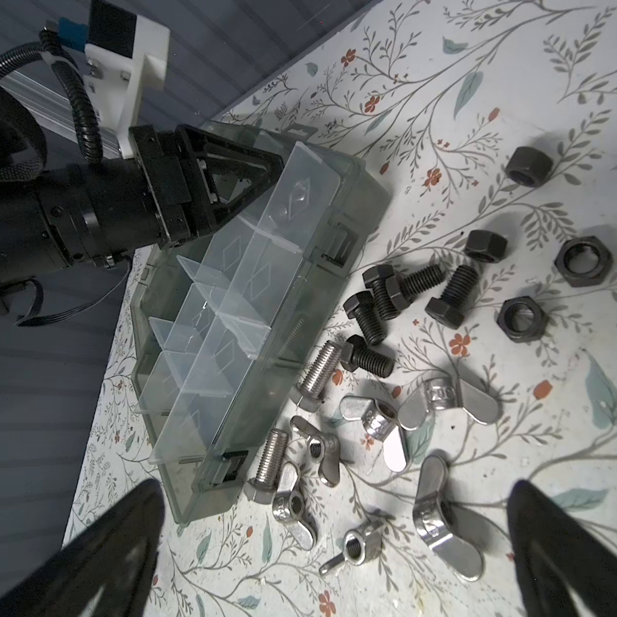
* **the dark threaded screw at (359, 305) forward distance from tips along the gripper's pointing direction:** 6.0 inches
* **end effector line-up move for the black nut at (581, 245):** right by 4.8 inches, then up by 1.4 inches
* **distance camera to the black nut at (581, 245):** 6.6 inches
* **left or right from the jaws to the dark threaded screw at (359, 305):** right
